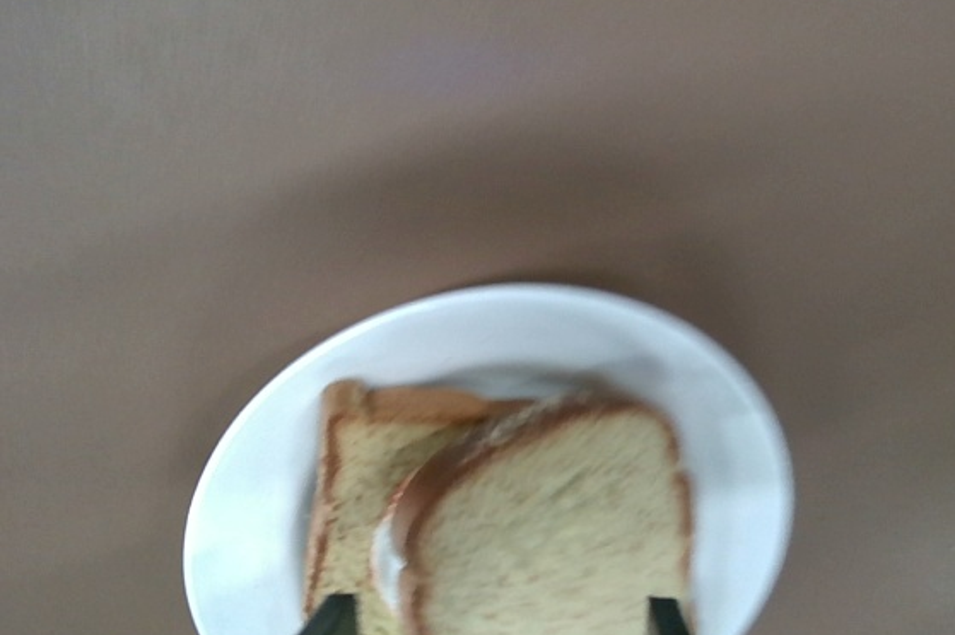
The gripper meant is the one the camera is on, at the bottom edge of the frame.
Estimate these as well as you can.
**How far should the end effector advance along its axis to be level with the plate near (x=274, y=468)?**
6.0 cm.

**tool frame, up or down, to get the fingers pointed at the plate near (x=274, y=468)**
Up.

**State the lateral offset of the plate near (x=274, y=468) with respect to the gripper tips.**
Left: 8.1 cm.

